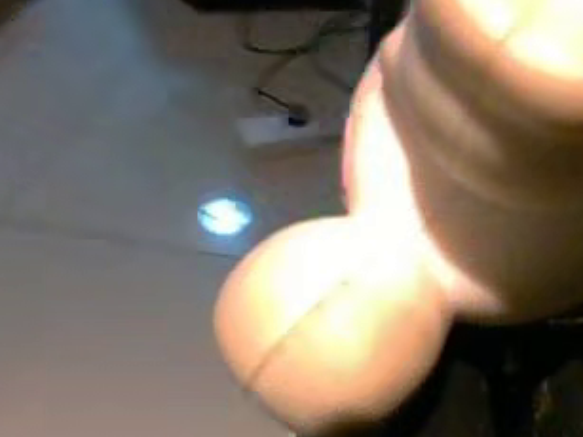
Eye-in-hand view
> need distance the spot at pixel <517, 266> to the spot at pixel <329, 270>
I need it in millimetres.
About 16 millimetres.
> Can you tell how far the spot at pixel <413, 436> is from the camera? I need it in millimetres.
About 61 millimetres.
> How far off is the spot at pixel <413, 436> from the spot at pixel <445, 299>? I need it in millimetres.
About 11 millimetres.
